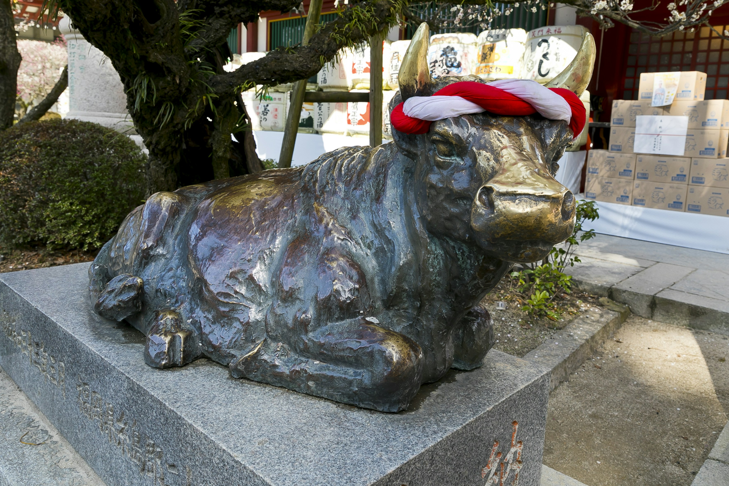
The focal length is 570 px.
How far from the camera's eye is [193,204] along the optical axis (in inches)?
84.7

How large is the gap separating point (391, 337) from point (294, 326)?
298mm

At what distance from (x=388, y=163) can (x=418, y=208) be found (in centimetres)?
19

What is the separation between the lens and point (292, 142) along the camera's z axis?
4990 mm

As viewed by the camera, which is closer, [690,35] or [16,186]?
[16,186]

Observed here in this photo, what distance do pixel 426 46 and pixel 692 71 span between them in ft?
24.6

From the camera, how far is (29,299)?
7.97 feet

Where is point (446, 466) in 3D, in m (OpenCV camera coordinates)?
(0.22, 0.60, 1.54)

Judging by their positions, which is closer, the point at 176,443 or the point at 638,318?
the point at 176,443

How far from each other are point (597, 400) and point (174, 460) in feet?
9.86

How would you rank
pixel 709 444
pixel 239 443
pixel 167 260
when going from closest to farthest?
1. pixel 239 443
2. pixel 167 260
3. pixel 709 444

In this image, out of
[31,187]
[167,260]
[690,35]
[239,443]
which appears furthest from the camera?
[690,35]

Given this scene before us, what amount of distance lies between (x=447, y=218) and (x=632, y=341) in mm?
3946

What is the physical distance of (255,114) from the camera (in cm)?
1265

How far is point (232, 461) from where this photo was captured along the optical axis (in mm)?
1385

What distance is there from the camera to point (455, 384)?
1.84 meters

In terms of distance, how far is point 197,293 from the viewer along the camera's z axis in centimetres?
189

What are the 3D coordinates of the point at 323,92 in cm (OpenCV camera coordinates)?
(-36, -134, 504)

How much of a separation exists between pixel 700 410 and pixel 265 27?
1140 centimetres

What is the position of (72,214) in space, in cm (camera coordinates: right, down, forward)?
(-244, -24, 472)

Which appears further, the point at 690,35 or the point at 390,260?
the point at 690,35

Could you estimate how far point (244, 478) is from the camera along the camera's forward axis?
4.45 ft

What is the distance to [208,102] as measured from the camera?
128 inches
